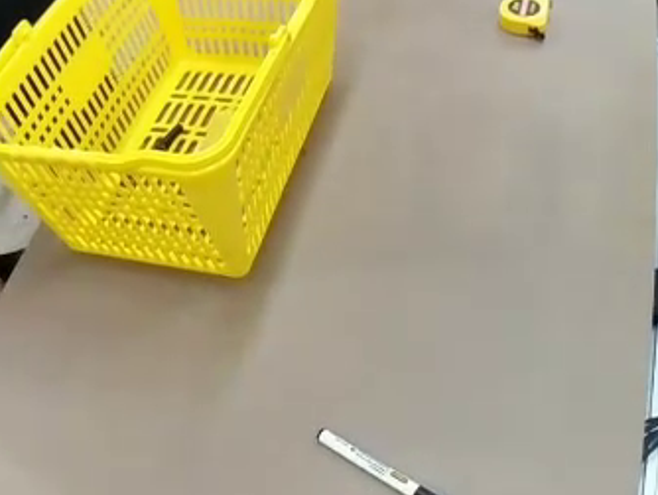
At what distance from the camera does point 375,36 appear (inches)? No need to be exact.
32 in
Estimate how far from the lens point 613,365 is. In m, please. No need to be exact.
0.54 m
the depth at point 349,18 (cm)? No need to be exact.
84 cm
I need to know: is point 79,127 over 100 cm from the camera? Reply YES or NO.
NO
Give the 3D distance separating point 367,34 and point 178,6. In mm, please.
223 mm
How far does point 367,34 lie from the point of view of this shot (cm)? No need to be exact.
82 cm
